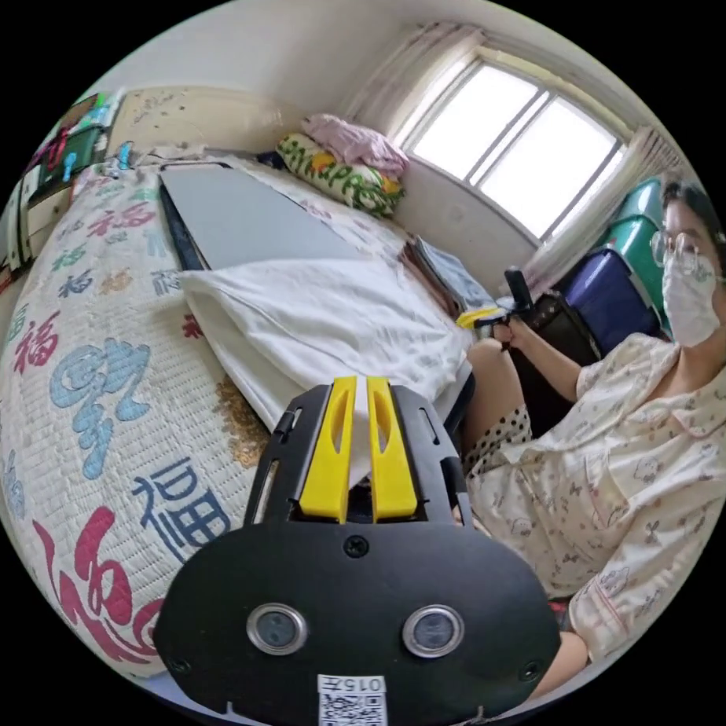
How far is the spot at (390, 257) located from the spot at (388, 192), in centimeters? around 118.7cm
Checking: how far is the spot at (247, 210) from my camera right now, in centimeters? around 63.1cm
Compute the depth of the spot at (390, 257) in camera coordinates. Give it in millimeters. around 1035mm
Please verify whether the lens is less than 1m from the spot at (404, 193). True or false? false
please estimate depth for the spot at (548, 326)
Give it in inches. around 36.0in
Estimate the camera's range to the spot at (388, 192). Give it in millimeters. around 1658mm
